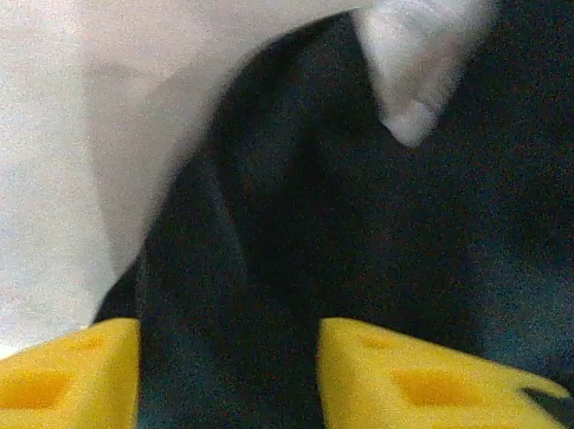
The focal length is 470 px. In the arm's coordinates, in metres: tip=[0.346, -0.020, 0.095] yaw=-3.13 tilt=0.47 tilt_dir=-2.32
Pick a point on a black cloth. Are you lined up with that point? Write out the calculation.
Black cloth: at (497, 179)
Spot straight below the gripper: (156, 244)
Offset right in the image ~ 0.143 m
Offset up in the image ~ 0.018 m
Image right, in the arm's axes = (cos(yaw), sin(yaw)) = (cos(-3.13), sin(-3.13)) = (-1.000, -0.012)
Image up, in the arm's axes = (-sin(yaw), cos(yaw)) = (0.012, -1.000)
Move = offset right * image right + offset up * image up = 0.143 * (-1.000, -0.012) + 0.018 * (0.012, -1.000) = (-0.143, -0.020) m
New position = tip + move = (0.346, -0.020) + (-0.143, -0.020) = (0.203, -0.040) m
Distance to move = sqrt((-0.143)**2 + (-0.020)**2) = 0.144 m
Lined up (within 0.02 m)? 0.144 >= 0.02, so no
